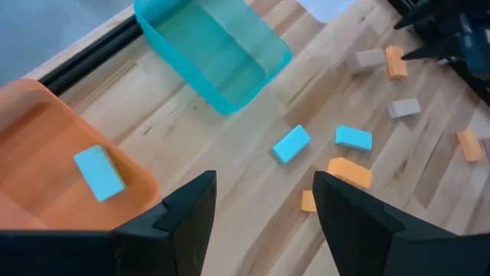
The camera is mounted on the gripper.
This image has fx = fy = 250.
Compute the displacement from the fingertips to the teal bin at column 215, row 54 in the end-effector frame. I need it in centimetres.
6.0 centimeters left; 5.0 centimeters up; 30.9 centimeters forward
